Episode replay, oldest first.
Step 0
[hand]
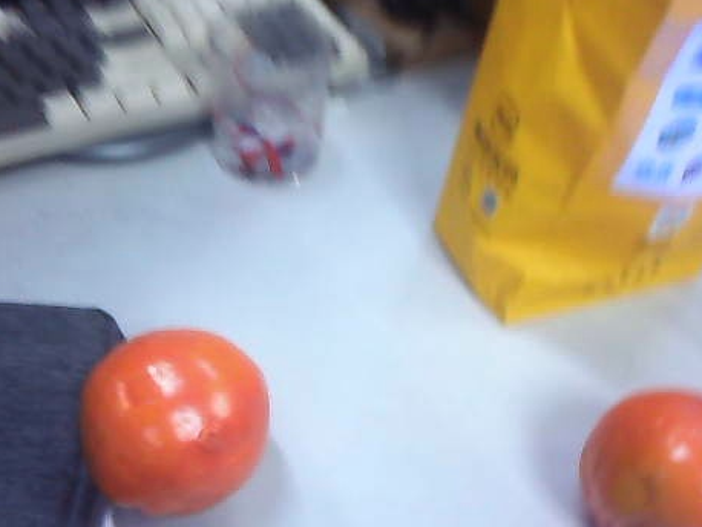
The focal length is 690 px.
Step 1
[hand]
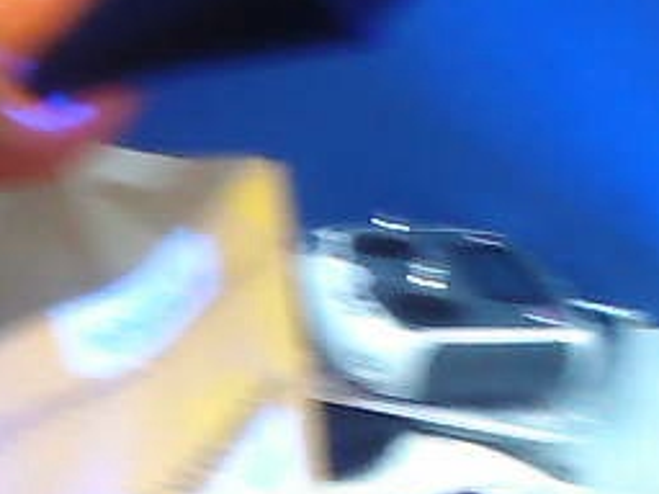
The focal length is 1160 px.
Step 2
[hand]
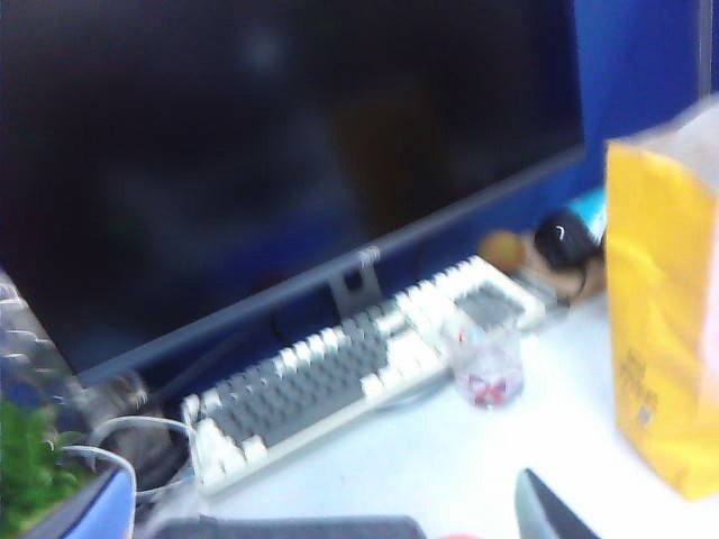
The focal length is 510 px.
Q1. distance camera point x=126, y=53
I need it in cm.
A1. 40.2 centimeters.

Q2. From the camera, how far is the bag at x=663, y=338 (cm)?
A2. 35.5 centimeters.

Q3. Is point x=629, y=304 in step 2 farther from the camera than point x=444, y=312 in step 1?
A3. No.

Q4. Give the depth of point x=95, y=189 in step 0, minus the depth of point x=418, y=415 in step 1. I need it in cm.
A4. -20.1 centimeters.

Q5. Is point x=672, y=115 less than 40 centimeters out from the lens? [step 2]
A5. No.

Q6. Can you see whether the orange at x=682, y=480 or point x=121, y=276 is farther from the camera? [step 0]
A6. Point x=121, y=276.

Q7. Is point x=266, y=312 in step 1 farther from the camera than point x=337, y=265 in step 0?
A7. No.

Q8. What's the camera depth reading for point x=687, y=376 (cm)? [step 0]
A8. 39.2 centimeters.

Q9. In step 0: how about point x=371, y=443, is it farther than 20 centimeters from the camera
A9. Yes.

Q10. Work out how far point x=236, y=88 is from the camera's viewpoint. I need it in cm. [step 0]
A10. 43.4 centimeters.

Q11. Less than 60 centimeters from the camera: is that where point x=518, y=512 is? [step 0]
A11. Yes.

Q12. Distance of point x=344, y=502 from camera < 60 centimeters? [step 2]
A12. Yes.

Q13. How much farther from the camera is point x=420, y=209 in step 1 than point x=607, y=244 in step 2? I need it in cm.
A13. 45.7 centimeters.

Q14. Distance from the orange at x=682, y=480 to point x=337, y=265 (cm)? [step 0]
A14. 22.8 centimeters.

